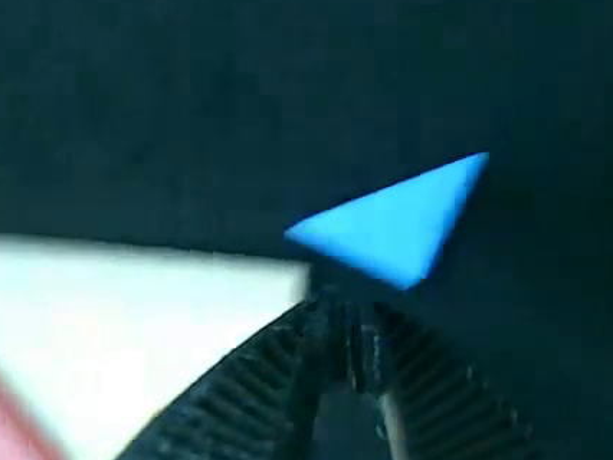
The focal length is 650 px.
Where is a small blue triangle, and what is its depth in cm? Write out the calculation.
Position in the image: (389, 220)
Edge pixels: (384, 188), (419, 283)
Size in the image = sqrt((419 - 384)^2 + (283 - 188)^2) = 101 px
True size: about 2.6 cm
Distance = focal length * true size / size in the image = 650 * 2.6 / 101 = 16.7 cm
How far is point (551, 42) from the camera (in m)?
0.158
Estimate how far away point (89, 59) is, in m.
0.170
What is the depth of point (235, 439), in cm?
9.1
